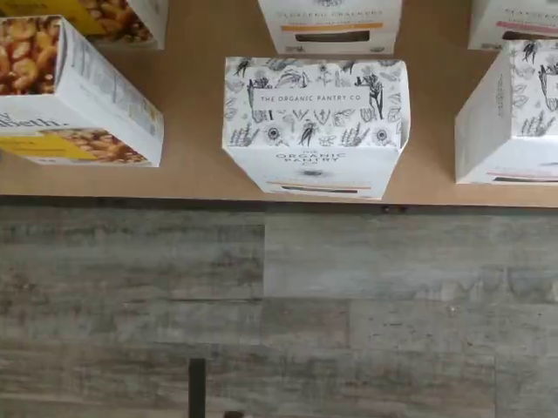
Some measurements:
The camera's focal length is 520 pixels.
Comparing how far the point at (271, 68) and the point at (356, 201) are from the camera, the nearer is the point at (271, 68).
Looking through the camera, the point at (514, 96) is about thirty-three centimetres away.
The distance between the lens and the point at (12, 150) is forty-nine centimetres.
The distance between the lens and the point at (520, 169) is forty-two centimetres.
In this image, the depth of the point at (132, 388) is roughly fifty-nine centimetres.
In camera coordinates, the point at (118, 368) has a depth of sixty centimetres.
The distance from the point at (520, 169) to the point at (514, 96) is ten centimetres.
